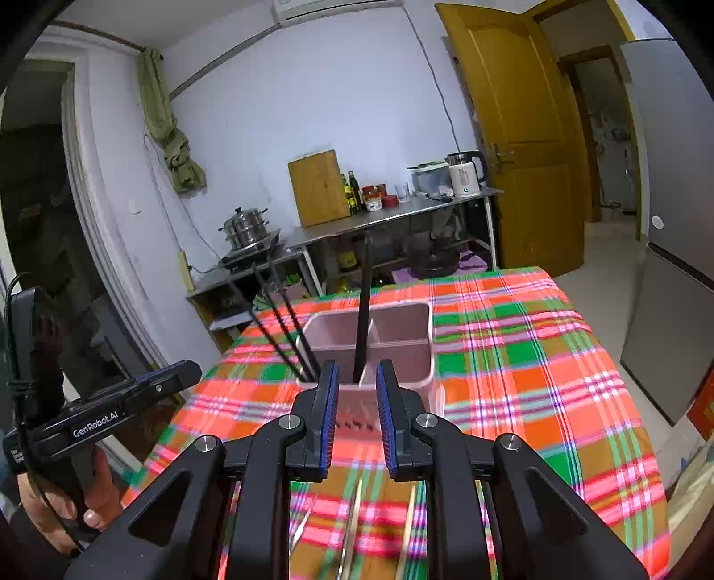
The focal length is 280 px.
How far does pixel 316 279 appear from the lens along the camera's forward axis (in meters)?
1.43

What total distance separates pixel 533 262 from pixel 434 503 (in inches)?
75.24

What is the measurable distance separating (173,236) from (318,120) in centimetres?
112.3

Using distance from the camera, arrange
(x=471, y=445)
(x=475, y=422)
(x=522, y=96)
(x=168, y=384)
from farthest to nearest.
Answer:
(x=522, y=96)
(x=475, y=422)
(x=168, y=384)
(x=471, y=445)

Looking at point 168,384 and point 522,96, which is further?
point 522,96

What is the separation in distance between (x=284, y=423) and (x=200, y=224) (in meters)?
1.99

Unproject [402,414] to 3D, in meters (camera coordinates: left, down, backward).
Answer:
(-0.016, 0.037, -0.083)

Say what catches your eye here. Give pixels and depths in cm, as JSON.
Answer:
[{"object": "holder", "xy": [401, 352], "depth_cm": 27.6}]

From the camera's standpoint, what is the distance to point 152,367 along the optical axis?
4.024 ft

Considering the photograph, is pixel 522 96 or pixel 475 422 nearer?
pixel 475 422

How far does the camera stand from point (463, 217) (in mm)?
1602

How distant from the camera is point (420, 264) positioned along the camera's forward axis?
153.3cm

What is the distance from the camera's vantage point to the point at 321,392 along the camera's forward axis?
9.4 centimetres

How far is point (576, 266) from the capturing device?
1.60 metres

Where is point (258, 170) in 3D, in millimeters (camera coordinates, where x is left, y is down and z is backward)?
(625, -834, -1557)

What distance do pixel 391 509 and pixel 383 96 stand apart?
1.90m

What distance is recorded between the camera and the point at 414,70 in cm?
128.7

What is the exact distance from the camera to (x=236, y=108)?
4.422 feet
